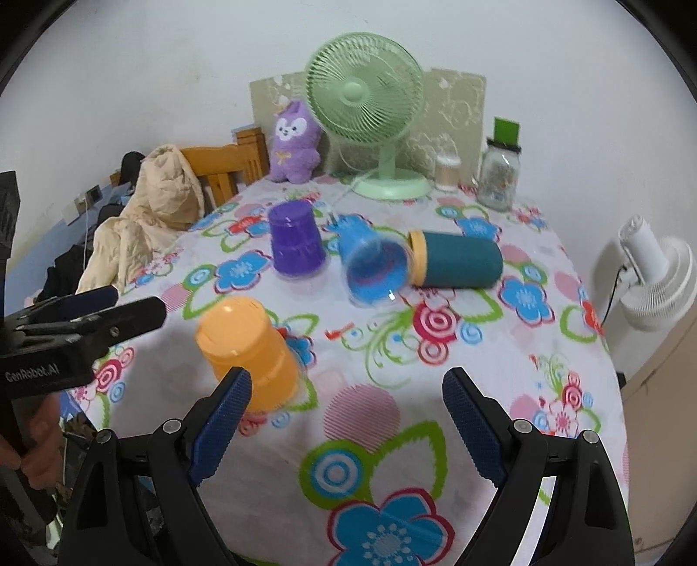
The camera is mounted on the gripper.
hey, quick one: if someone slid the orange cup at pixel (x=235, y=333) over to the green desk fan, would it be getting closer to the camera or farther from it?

farther

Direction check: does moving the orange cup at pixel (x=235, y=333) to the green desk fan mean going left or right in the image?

right

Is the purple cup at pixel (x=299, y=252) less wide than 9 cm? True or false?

true

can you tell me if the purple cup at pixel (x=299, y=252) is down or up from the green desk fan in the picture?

down

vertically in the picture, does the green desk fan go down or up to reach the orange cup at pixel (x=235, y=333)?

down

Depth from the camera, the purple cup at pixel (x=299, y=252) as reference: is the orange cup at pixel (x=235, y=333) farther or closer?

closer

